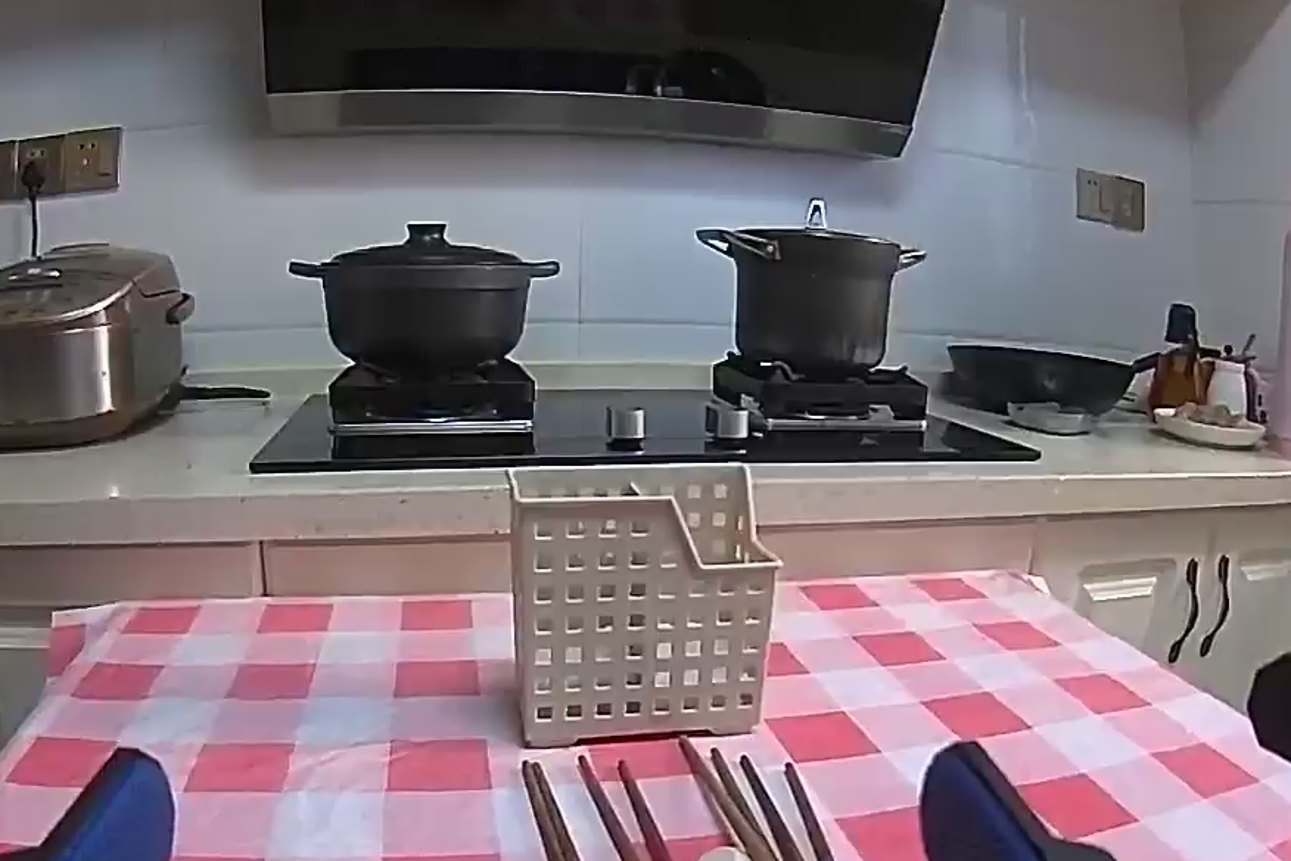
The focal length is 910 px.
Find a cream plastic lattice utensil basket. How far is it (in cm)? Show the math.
Position in the image: (641, 617)
Endpoints: (514, 610), (774, 602)
Size in the image = √((774 − 514)² + (610 − 602)²) = 260 px
Actual size ≈ 14.5 cm
Distance from the camera = focal length × actual size ÷ size in the image = 910 × 14.5 ÷ 260 = 50.8 cm
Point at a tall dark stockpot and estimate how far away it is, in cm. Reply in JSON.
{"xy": [811, 300], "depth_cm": 97.1}
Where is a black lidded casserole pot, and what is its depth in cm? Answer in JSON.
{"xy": [423, 300], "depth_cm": 89.9}
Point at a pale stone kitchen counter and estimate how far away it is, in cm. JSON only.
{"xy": [81, 484], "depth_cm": 73.9}
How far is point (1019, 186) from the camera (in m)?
1.332
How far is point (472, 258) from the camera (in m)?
0.931
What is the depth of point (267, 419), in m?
1.045
